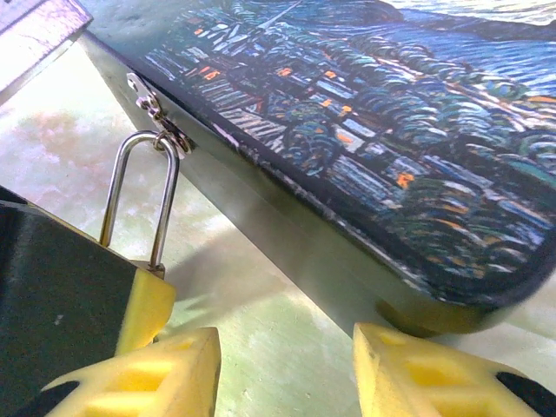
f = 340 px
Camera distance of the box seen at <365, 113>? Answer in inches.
About 3.2 in
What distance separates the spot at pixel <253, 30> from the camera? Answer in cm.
About 11.5 cm
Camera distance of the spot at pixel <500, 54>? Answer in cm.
About 8.5 cm
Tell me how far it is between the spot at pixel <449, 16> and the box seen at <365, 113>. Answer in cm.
About 4.8 cm
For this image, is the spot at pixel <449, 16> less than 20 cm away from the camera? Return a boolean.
True
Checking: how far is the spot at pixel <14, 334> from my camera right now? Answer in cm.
About 8.9 cm
